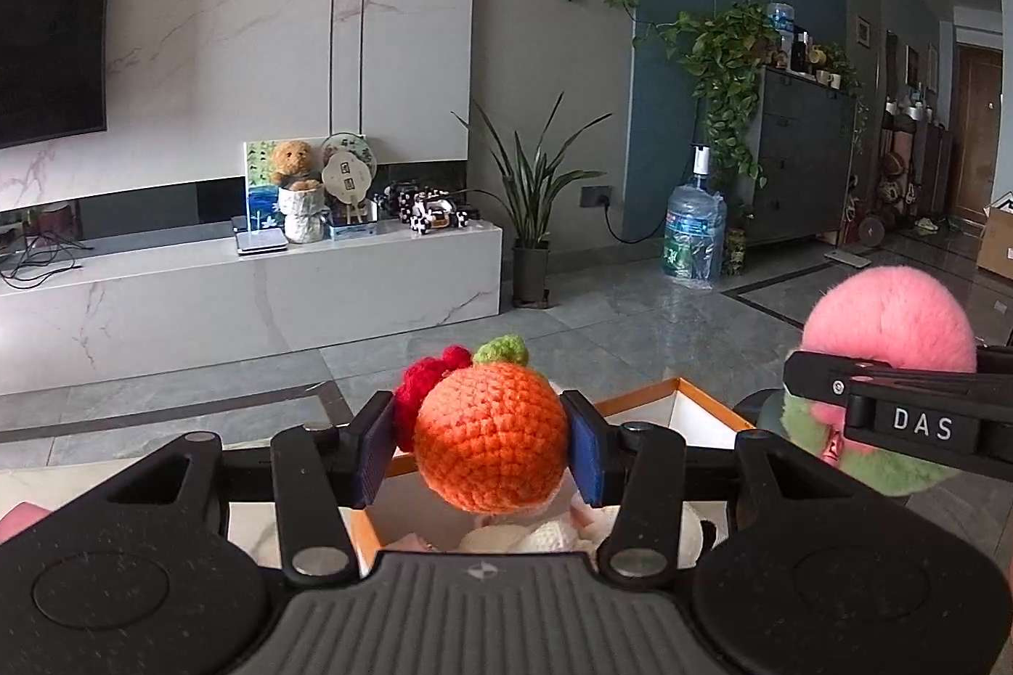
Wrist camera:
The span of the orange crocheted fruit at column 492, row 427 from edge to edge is 3.5 cm.
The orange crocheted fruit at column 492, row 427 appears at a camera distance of 11.5 cm.
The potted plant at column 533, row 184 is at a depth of 179.2 cm.
